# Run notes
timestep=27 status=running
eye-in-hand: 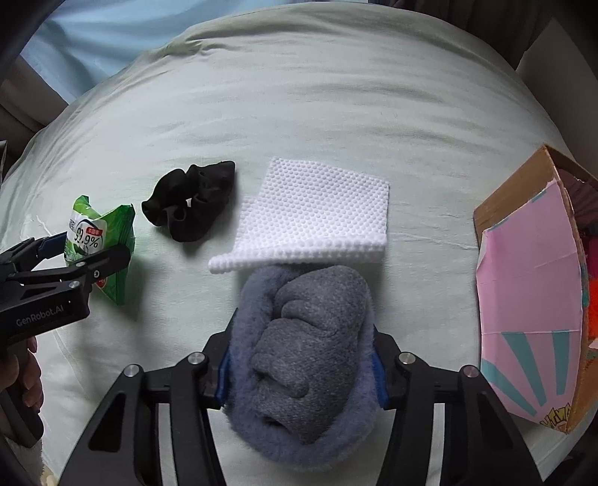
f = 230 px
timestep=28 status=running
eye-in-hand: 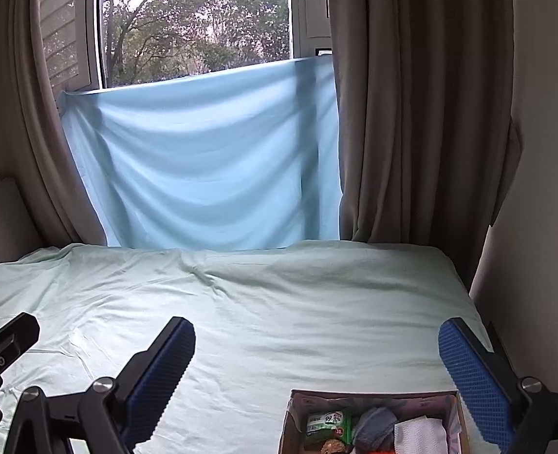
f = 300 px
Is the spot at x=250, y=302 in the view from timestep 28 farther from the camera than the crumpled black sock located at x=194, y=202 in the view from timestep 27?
Yes.
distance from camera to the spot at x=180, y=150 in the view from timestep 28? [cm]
108.7 cm.
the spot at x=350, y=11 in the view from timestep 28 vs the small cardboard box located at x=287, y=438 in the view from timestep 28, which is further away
The spot at x=350, y=11 in the view from timestep 28.
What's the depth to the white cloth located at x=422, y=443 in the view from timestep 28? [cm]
35.9 cm.
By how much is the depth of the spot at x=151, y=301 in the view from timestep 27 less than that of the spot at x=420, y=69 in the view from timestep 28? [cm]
53.3 cm.
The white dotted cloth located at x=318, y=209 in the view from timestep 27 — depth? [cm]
15.6 cm.
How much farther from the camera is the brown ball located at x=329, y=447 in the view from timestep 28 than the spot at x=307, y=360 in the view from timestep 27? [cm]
33.0 cm.
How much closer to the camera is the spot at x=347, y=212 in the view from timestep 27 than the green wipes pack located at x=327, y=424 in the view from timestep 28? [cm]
27.5 cm.
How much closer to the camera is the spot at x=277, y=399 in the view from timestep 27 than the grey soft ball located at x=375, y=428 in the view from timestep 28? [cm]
32.4 cm.
